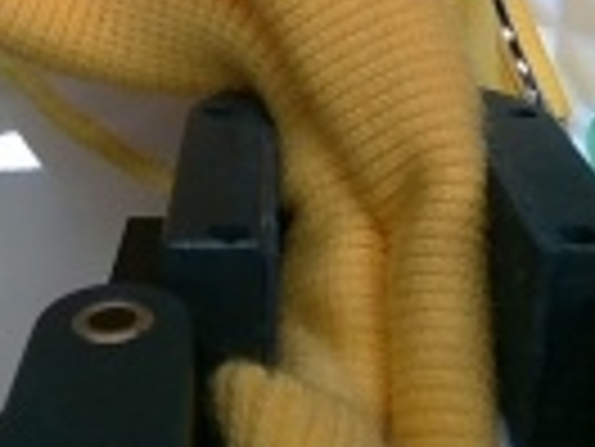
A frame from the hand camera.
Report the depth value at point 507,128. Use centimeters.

Maybe 9.5 centimeters.

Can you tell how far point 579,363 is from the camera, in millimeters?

It's 79 millimeters away.

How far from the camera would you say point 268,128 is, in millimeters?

Somewhere near 96 millimeters.

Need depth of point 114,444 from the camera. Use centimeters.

It's 6.1 centimeters away.

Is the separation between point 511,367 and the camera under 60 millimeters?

No

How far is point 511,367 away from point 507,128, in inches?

It's about 0.9 inches.

